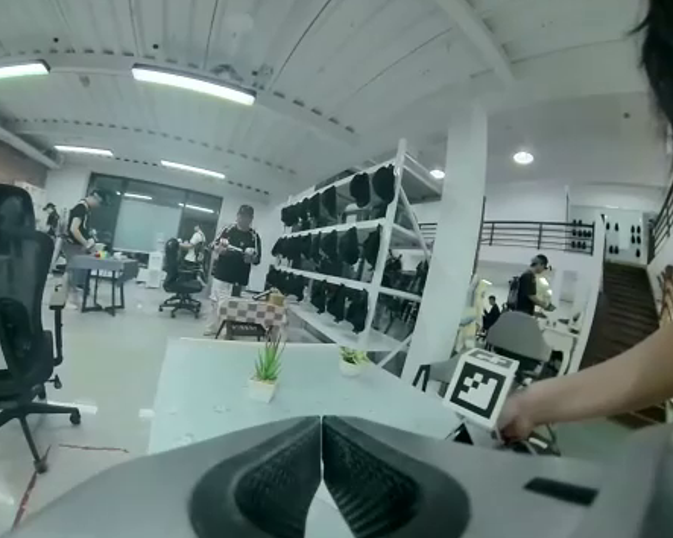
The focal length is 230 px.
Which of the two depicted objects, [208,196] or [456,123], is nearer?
[456,123]

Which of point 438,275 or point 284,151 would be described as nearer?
point 438,275

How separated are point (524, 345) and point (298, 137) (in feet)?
11.728

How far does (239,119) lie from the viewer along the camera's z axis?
2.823 meters

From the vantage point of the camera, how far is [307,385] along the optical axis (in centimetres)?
49.1

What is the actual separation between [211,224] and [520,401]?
17.306 ft

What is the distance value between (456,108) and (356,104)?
1.121 m

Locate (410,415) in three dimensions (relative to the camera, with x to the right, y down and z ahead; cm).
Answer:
(17.3, 32.2, 43.8)

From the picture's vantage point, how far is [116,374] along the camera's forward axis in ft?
3.769

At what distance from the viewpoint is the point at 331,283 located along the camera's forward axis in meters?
1.804

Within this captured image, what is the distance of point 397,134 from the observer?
2.511 m

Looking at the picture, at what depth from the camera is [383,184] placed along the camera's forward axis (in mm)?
1463

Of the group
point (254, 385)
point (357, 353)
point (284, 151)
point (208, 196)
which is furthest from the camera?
point (208, 196)

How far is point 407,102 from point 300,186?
3.074 metres

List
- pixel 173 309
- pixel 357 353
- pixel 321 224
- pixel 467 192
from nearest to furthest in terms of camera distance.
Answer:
pixel 357 353 < pixel 467 192 < pixel 321 224 < pixel 173 309

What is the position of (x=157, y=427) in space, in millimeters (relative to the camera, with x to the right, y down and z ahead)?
(-260, 224, 224)

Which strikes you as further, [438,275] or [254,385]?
[438,275]

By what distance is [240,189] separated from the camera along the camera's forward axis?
4663 millimetres

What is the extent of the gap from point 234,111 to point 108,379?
3.324 metres

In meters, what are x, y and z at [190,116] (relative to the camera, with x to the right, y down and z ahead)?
(-2.046, -2.311, 2.713)

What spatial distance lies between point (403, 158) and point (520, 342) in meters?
1.459

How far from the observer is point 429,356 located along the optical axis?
58.39 inches

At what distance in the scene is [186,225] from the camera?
4218 mm
